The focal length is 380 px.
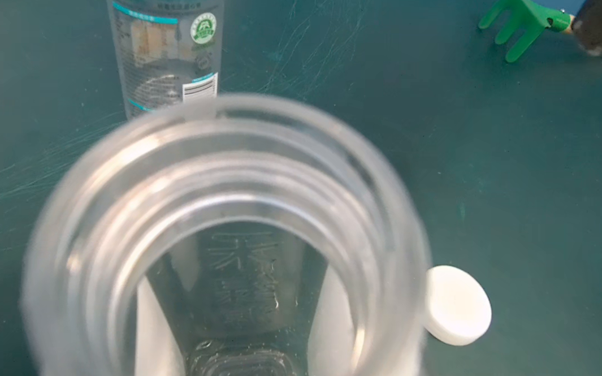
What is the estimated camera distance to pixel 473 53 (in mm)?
375

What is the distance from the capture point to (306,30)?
1.105 ft

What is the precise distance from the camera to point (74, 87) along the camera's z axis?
0.797 feet

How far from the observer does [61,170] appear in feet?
0.683

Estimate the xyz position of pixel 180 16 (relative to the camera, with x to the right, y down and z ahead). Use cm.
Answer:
(-5.6, -7.4, 16.6)

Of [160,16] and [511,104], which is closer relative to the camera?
[160,16]

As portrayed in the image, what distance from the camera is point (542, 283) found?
23.9cm

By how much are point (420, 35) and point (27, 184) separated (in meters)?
0.346

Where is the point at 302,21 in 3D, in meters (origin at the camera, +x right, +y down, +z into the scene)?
(0.000, -0.143, 0.343)

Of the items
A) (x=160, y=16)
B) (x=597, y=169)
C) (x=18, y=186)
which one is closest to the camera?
(x=160, y=16)

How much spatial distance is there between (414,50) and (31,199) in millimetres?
322

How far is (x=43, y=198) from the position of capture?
7.76 inches

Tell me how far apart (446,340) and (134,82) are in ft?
0.683

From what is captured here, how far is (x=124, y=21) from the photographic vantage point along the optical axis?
172mm

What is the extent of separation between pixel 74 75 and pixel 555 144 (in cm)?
36.9

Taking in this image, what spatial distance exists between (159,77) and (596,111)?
37.7 centimetres

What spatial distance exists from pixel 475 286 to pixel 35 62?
0.309 metres

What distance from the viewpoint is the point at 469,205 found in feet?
0.853

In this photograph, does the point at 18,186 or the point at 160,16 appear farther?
the point at 18,186

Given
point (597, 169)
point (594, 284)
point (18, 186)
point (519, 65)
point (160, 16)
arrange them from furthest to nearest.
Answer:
point (519, 65) → point (597, 169) → point (594, 284) → point (18, 186) → point (160, 16)

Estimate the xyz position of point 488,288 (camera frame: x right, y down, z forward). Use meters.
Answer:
(0.104, 0.052, 0.227)

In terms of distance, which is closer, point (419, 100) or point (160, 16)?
point (160, 16)

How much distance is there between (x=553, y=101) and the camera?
356 millimetres
